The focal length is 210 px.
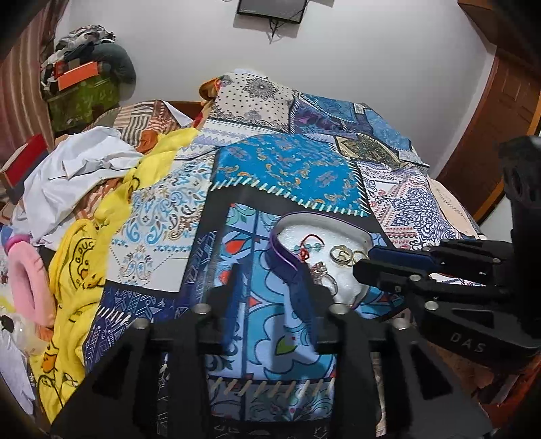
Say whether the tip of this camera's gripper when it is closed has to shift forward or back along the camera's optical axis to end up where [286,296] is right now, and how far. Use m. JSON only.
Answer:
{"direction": "forward", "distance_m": 0.036}

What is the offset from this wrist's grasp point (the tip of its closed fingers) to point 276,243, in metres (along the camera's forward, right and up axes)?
(0.035, 0.004, 0.014)

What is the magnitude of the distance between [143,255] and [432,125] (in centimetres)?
225.0

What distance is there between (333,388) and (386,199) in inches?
10.70

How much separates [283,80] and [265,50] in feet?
0.870

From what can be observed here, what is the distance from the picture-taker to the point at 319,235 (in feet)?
0.629

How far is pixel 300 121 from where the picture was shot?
0.589 m

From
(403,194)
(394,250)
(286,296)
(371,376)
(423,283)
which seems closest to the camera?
(371,376)

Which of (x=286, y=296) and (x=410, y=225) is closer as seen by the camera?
(x=286, y=296)

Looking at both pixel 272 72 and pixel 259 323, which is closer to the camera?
pixel 259 323

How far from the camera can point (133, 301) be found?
0.160 meters

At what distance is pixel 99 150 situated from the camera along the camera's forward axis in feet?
1.568

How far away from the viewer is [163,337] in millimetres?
64

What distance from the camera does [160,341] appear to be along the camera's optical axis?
0.062 m

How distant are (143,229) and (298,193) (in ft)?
0.641

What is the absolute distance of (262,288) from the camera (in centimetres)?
16.8

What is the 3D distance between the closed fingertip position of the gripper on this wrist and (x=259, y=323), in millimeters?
50

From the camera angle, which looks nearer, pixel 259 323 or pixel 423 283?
pixel 423 283

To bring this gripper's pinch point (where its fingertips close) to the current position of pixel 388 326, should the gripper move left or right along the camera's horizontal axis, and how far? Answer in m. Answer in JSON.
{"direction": "right", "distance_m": 0.047}

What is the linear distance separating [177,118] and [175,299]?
0.849 meters

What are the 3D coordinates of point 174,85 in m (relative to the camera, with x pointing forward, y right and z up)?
(1.154, -0.692, 0.947)

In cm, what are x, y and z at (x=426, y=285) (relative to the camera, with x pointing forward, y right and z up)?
(8.5, 8.5, -3.7)

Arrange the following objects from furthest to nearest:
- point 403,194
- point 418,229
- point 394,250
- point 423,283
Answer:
point 403,194
point 418,229
point 394,250
point 423,283

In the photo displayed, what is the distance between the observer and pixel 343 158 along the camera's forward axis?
355 millimetres

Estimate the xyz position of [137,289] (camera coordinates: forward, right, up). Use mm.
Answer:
(170, -136, -73)

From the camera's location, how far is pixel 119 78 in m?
0.912

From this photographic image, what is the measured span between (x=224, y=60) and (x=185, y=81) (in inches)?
12.20
